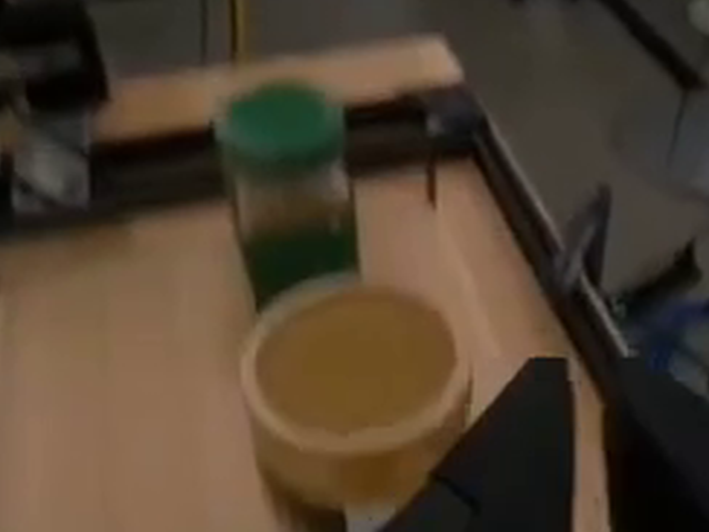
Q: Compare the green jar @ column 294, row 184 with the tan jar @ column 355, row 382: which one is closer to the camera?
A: the tan jar
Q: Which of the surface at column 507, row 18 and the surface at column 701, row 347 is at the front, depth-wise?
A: the surface at column 701, row 347
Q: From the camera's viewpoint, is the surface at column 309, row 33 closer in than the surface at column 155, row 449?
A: no
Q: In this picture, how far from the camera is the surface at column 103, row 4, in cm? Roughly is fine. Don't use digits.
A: two hundred sixty-three centimetres
